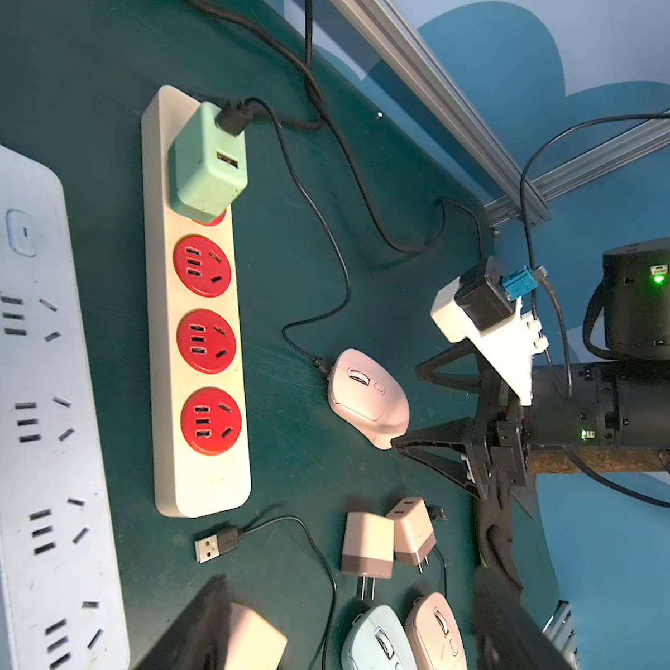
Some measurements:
Does the width of the charger exceed 6 centimeters?
A. Yes
B. No
-> B
Using the beige power strip as the anchor, say whether the mouse is right or left of it in the image.
A. left
B. right
-> B
Seen from the wrist camera, is moving the charger toward the mouse a move to the right or to the left?
A. right
B. left
-> A
Assuming the mouse stays put, should the charger be carried down or up in the picture to reach it?
A. up
B. down
-> B
With the charger as the reference, is the beige power strip down or up on screen?
A. down
B. up
-> A
If the robot picked up the charger and carried it to the mouse, would that object end up farther from the camera or closer to it than where it started?
A. closer
B. farther
-> B
The mouse is fixed in place. Closer to the camera or farther from it: which way does the beige power strip have to go to reach it?
A. closer
B. farther
-> B
